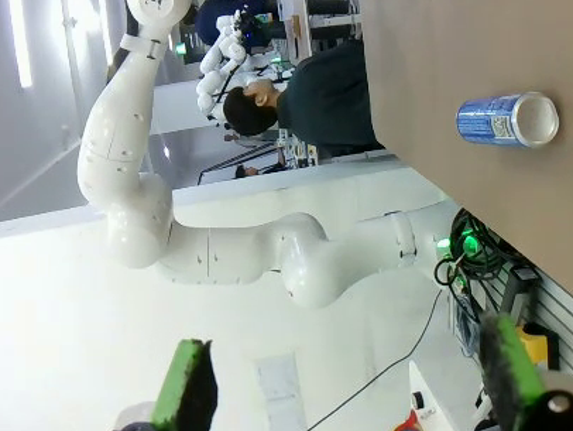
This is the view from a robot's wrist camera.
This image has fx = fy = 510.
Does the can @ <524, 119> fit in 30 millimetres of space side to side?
No.
